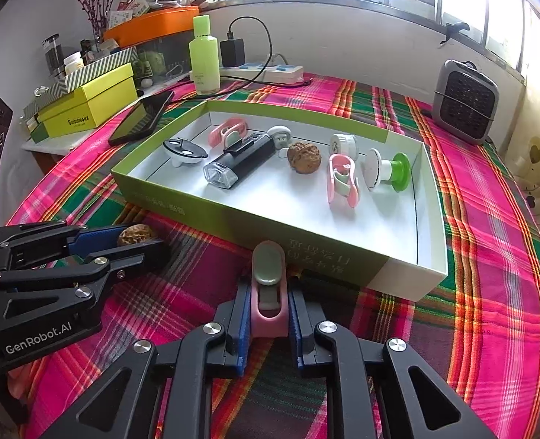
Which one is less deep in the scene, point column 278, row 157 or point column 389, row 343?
Of point column 278, row 157 and point column 389, row 343, the shallower in depth is point column 389, row 343.
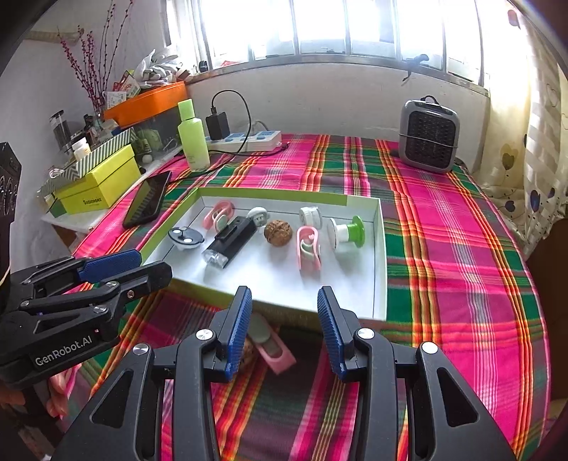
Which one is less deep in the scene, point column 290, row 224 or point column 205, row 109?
Of point column 290, row 224 and point column 205, row 109, the shallower in depth is point column 290, row 224.
